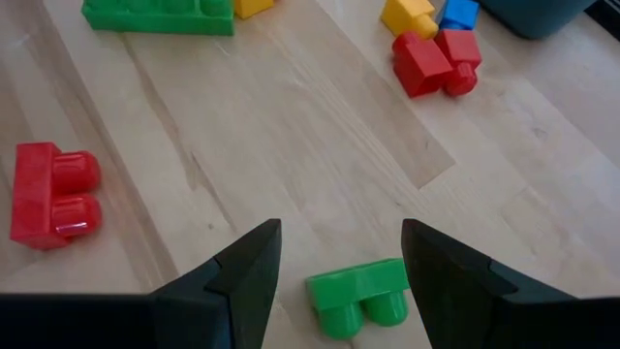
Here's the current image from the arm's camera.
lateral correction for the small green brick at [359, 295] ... Right.
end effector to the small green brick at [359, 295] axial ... 0.058 meters.
